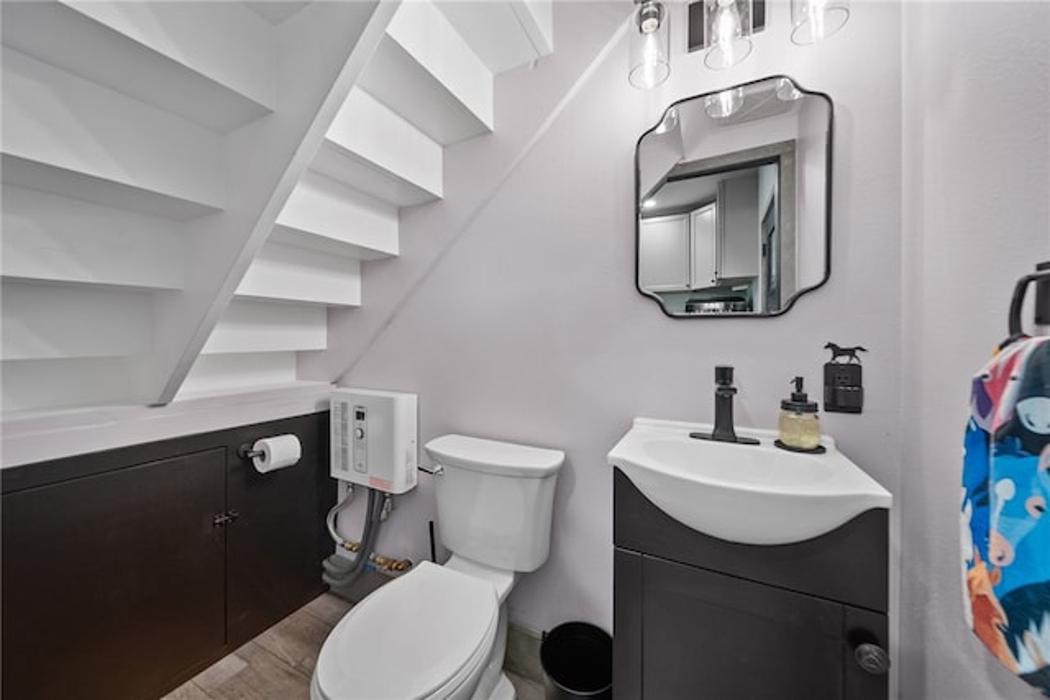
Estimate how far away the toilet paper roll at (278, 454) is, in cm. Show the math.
Edges: (248, 456), (300, 441)
True size ≈ 21.2 cm
Size in pixels = √((300 − 248)² + (456 − 441)²) = 54 px
Focal length ≈ 380 px
Distance = focal length × true size ÷ size in pixels = 380 × 21.2 ÷ 54 = 149.2 cm
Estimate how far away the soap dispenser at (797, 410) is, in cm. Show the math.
Edges: (796, 376), (808, 453)
True size ≈ 19.3 cm
Size in pixels = √((808 − 796)² + (453 − 376)²) = 78 px
Distance = focal length × true size ÷ size in pixels = 380 × 19.3 ÷ 78 = 94.0 cm
